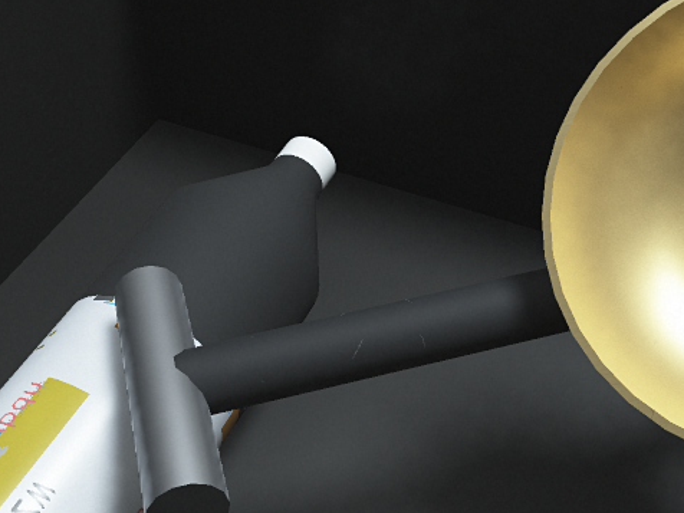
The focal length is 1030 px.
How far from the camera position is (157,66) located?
0.618 m

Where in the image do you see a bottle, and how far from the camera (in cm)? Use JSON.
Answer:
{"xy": [69, 397], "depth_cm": 38.8}

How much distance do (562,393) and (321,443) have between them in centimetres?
11.7

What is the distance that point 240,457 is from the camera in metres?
0.472

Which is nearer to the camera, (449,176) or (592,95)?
(592,95)

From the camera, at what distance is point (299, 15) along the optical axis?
54.4cm

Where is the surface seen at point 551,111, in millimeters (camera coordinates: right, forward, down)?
(104, 515, -72)

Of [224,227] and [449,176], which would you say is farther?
[449,176]

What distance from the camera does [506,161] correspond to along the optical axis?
54.9 cm

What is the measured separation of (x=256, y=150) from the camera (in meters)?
0.626

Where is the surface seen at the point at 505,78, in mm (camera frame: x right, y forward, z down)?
(81, 514, -88)

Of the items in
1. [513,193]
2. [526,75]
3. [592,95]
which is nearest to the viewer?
[592,95]

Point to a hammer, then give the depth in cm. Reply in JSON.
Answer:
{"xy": [283, 368], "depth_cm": 36.1}

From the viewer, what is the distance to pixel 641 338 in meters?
0.369

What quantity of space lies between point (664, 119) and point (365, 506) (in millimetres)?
205

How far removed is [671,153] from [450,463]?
171mm

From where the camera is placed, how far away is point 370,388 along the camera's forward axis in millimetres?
498

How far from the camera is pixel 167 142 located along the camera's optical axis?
2.075ft

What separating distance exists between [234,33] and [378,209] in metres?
0.127
